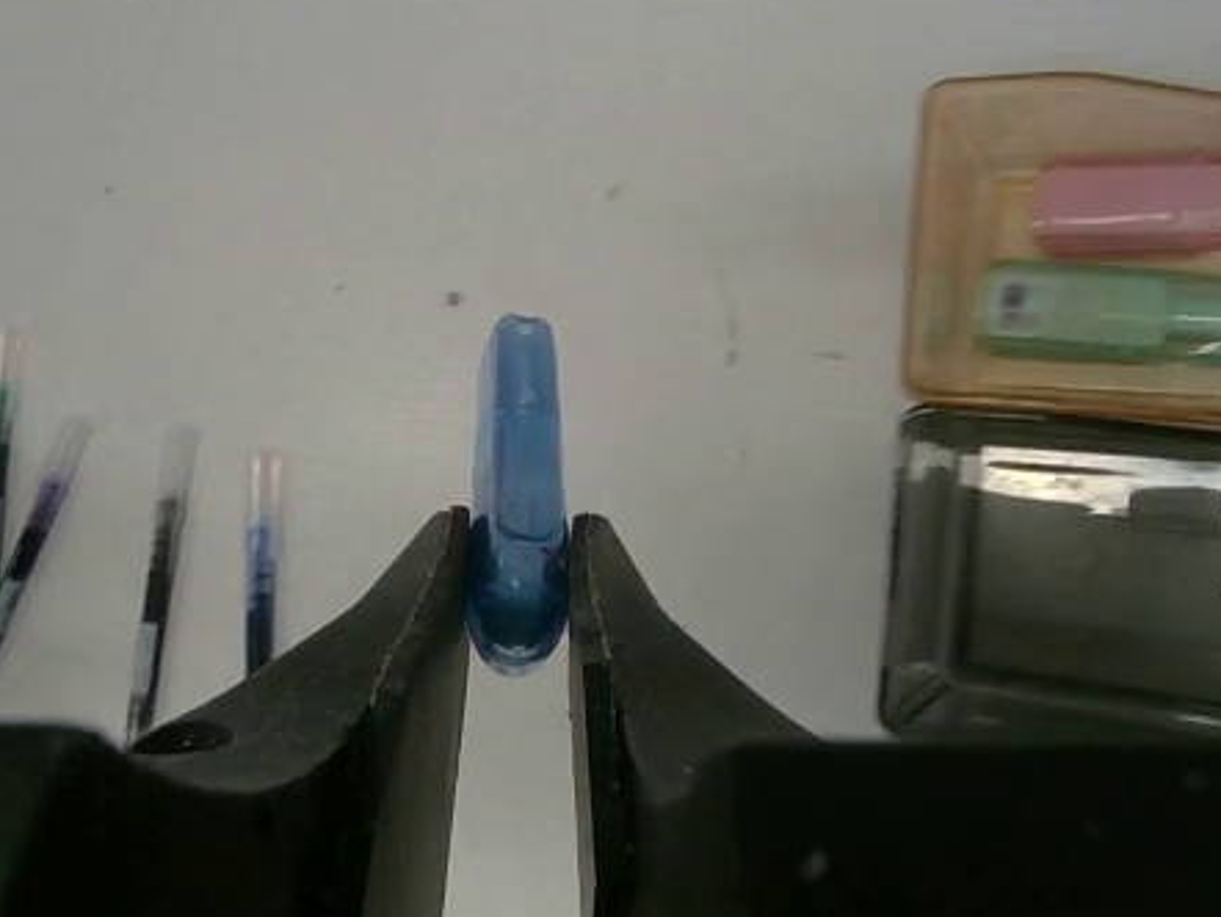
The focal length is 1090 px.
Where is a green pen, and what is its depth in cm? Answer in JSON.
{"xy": [1045, 310], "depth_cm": 29.5}
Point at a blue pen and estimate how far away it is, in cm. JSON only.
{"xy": [517, 609], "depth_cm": 13.7}
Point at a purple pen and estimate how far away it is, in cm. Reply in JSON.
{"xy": [67, 443], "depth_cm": 50.7}
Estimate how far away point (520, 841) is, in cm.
37.8
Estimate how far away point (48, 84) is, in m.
0.536
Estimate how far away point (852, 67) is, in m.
0.344
